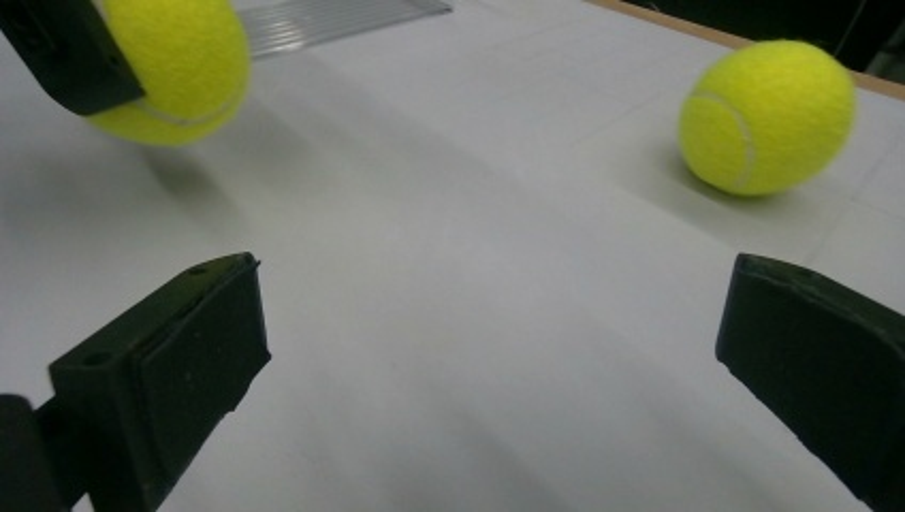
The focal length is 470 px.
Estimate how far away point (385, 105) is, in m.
0.27
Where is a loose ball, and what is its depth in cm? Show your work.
Position in the image: (765, 118)
Edges: (768, 41), (768, 195)
Size in the image = 195 - 41 = 154 px
True size: about 6.4 cm
Depth = focal length * true size / size in the image = 470 * 6.4 / 154 = 19.5 cm
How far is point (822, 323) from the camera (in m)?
0.07
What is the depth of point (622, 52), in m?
0.35
